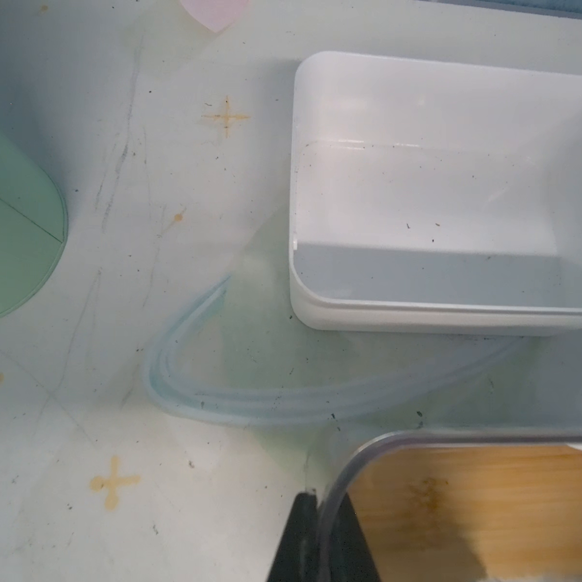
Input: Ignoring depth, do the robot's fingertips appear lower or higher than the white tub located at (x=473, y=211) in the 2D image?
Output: In the 2D image, the robot's fingertips appear lower than the white tub located at (x=473, y=211).
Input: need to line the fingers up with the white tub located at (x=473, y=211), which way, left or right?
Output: I'd say right.
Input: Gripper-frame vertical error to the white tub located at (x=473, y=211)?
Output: The gripper should go 1.8 inches up.
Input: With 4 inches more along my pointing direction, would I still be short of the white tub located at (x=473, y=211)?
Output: yes
